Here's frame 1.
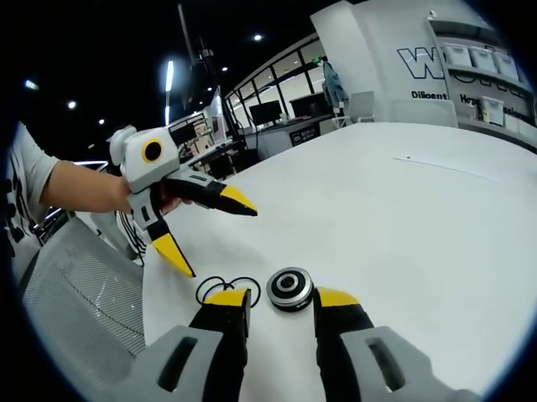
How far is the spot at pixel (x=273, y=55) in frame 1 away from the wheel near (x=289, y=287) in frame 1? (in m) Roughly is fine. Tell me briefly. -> They're about 4.31 m apart.
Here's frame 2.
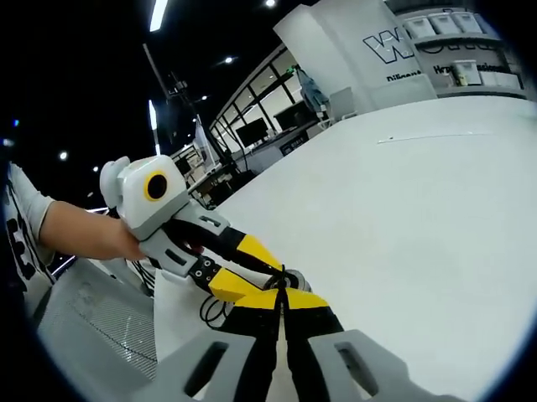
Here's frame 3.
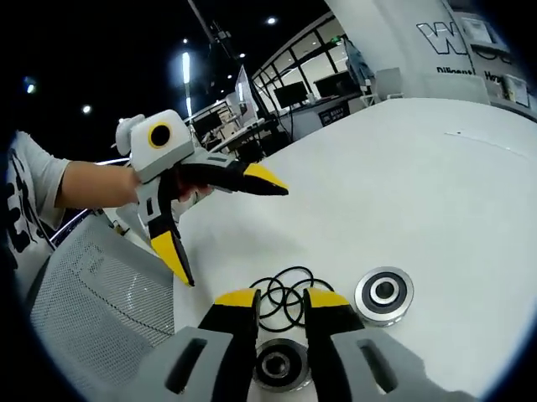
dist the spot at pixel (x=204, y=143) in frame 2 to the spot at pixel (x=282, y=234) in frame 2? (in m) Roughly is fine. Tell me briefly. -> roughly 0.68 m
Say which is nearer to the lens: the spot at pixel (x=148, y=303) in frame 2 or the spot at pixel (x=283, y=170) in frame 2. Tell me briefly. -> The closer one is the spot at pixel (x=148, y=303) in frame 2.
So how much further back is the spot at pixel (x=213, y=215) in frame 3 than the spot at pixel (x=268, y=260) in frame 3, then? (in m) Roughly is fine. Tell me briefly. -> Estimated 0.18 m.
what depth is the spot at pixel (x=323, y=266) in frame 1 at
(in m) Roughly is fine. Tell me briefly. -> 0.17 m.
